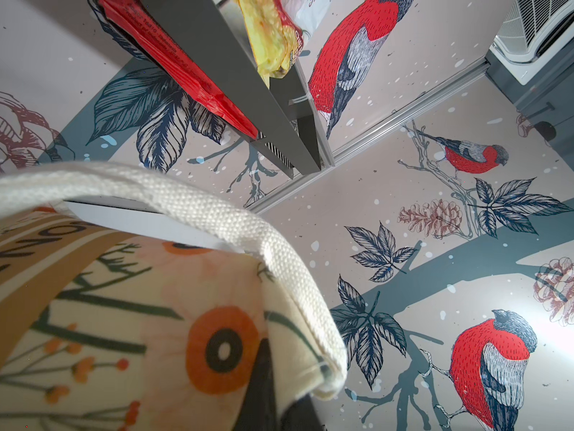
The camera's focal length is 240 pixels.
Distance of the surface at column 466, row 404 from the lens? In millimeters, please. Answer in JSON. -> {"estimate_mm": 727}
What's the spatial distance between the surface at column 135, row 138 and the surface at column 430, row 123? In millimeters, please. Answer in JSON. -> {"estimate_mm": 854}
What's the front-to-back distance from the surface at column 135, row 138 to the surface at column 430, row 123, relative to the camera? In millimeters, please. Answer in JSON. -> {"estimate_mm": 399}
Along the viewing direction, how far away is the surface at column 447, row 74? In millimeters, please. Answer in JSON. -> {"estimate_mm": 760}
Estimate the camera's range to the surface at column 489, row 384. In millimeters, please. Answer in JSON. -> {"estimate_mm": 712}
